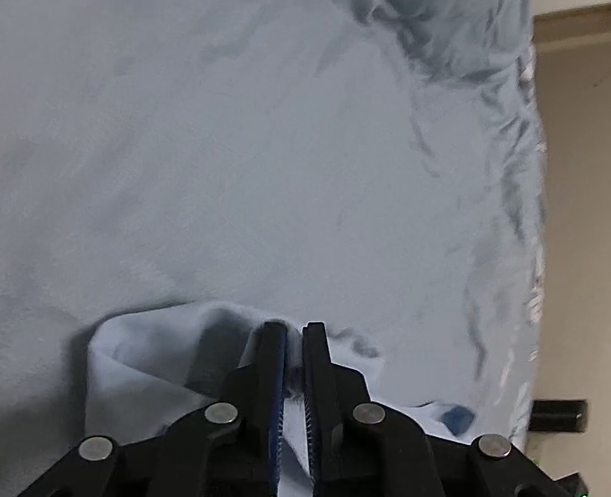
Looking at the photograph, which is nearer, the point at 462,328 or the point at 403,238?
the point at 403,238

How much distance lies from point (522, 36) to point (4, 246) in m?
0.465

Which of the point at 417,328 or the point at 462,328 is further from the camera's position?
the point at 462,328

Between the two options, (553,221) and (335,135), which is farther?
(553,221)

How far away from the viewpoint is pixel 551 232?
6.227ft

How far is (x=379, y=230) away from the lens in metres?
0.249

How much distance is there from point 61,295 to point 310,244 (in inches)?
4.76

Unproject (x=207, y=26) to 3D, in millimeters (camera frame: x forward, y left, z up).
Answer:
(143, 39, 90)

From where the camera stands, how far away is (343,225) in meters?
0.219

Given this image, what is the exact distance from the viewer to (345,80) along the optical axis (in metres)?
0.226

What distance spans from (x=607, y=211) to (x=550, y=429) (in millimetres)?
1177

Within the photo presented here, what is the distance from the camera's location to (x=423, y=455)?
6.5 centimetres

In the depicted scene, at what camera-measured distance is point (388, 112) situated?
27.0cm

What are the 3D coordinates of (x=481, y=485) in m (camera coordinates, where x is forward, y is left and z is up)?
(0.057, -0.031, -0.042)

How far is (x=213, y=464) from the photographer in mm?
67

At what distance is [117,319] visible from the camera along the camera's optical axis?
0.110 m

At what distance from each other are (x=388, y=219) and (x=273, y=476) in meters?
0.210

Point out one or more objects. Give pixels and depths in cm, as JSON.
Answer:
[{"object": "grey-blue bed cover", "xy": [82, 90], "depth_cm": 10.3}, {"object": "light blue garment", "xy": [148, 368], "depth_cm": 11.9}]
